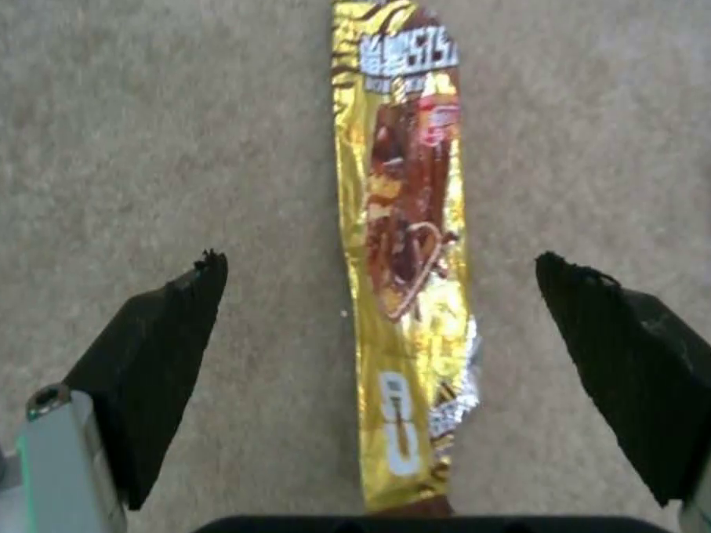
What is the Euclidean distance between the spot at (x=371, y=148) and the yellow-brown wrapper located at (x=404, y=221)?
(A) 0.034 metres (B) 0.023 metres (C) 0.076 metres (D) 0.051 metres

A

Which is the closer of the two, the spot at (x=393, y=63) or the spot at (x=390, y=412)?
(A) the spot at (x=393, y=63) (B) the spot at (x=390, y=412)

B

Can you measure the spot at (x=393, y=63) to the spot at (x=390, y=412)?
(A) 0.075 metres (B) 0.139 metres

B

